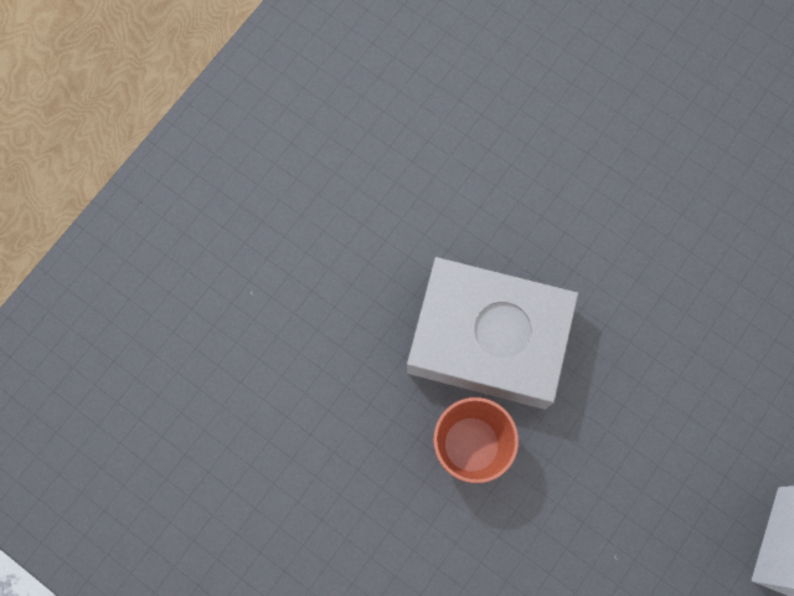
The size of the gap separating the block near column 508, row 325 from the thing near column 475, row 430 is 0.9 cm.
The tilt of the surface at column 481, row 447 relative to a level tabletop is 0 deg.
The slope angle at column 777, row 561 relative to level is 90 deg.
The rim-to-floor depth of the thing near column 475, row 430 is 3.4 cm.
